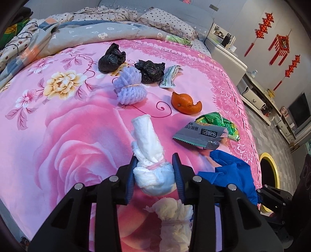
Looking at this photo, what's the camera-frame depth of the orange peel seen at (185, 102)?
9.4 inches
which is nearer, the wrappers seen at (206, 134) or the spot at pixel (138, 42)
the wrappers seen at (206, 134)
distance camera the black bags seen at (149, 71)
10.1 inches
